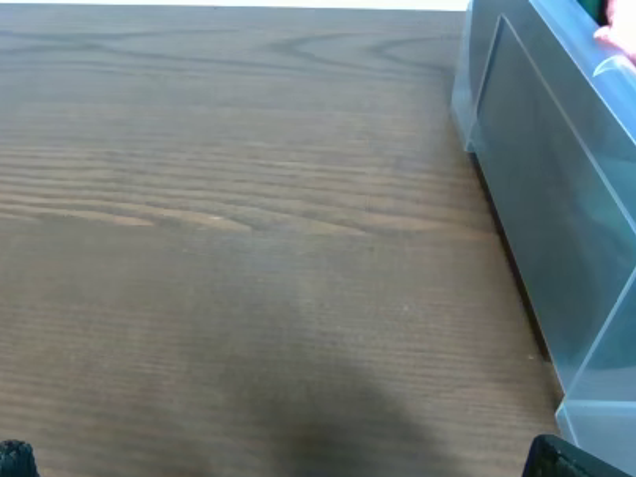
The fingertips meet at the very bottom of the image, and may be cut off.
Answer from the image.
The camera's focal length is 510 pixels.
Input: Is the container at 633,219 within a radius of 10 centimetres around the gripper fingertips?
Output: no
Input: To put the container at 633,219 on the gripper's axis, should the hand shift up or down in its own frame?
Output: up
